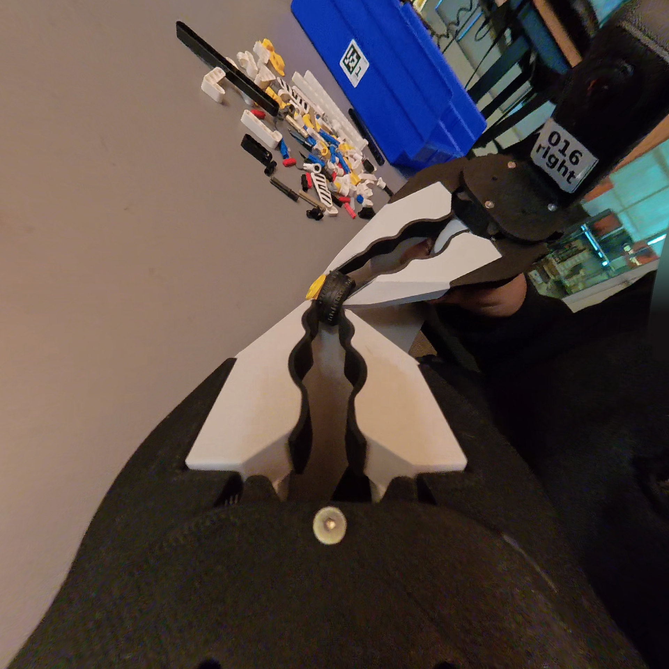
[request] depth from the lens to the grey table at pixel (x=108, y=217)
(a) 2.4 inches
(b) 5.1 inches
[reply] b
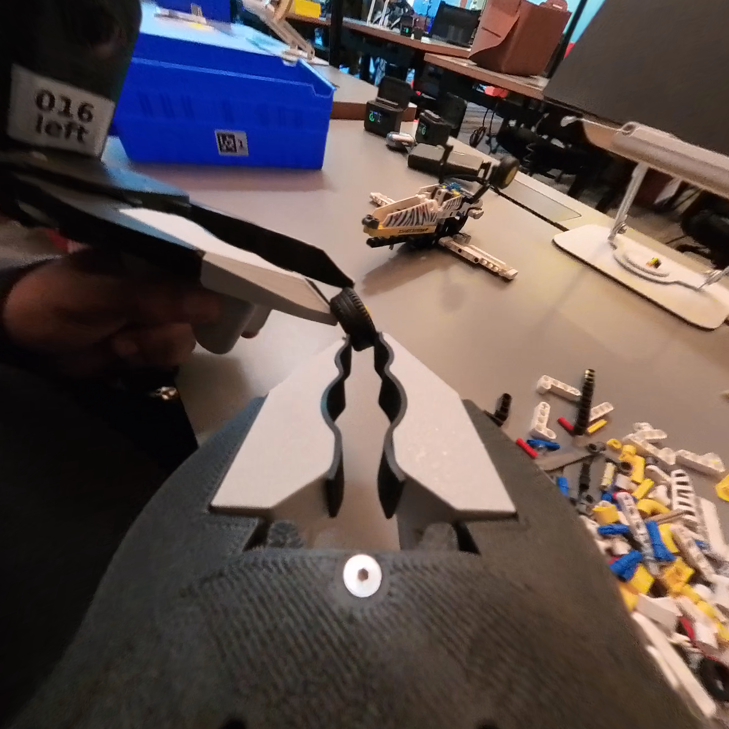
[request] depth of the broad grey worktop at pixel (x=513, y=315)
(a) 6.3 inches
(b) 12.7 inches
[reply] b
